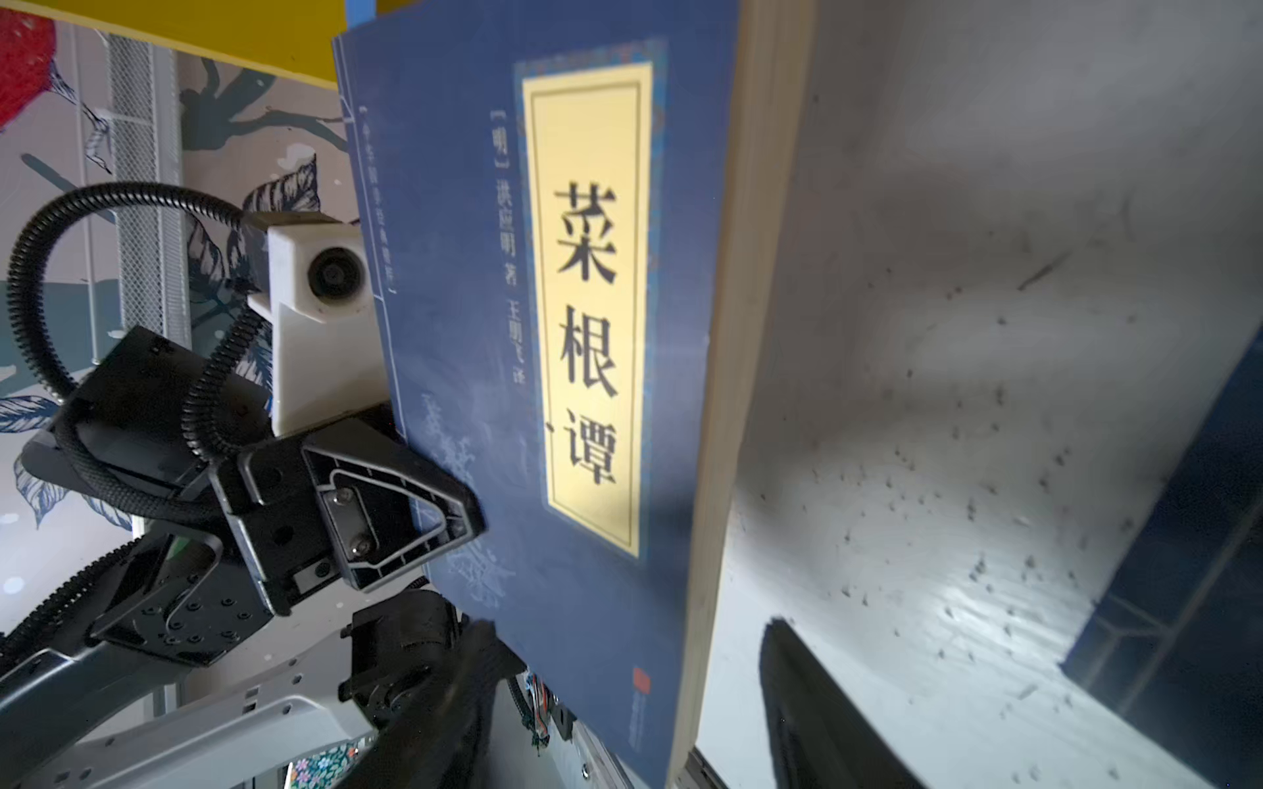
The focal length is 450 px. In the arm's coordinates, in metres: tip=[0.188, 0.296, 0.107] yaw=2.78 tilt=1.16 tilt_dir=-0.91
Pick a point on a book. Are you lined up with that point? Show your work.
Book: pixel (572, 141)
Spot straight below the gripper: (688, 623)
Gap right in the image ≈ 0.010 m (as if seen from straight overhead; perspective puts the point's pixel left of the landing spot)
Gap up in the image ≈ 0.092 m
Image right, in the arm's axes = (cos(yaw), sin(yaw)) = (cos(2.78), sin(2.78)) = (-0.935, 0.354)
Image up, in the arm's axes = (-sin(yaw), cos(yaw)) = (-0.354, -0.935)
Move = gap right × image right + gap up × image up = 0.010 × (-0.935, 0.354) + 0.092 × (-0.354, -0.935) = (-0.042, -0.082) m
New position = tip + move = (0.188, 0.296) + (-0.042, -0.082) = (0.146, 0.214) m
Distance to move = √((-0.042)² + (-0.082)²) = 0.092 m
Lined up (within 0.02 m)? 0.092 ≥ 0.02, so no
